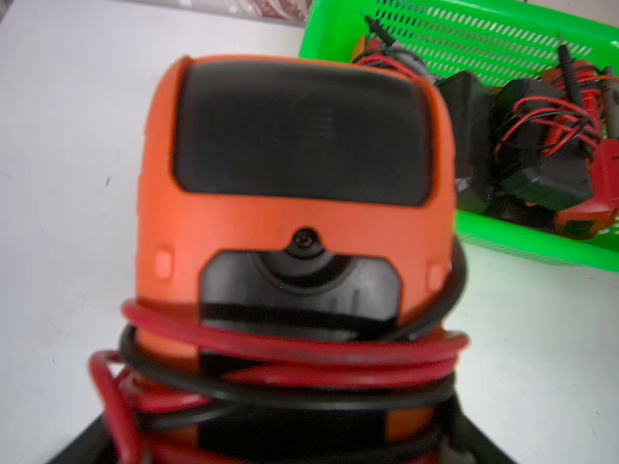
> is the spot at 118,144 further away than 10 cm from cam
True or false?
True
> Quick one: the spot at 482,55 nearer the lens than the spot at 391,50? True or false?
False
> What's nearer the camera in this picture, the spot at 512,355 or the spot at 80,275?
spot at 80,275
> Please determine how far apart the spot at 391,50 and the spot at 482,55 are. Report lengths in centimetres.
15.2
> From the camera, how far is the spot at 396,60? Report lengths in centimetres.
25.3
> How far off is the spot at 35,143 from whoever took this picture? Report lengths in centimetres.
25.7
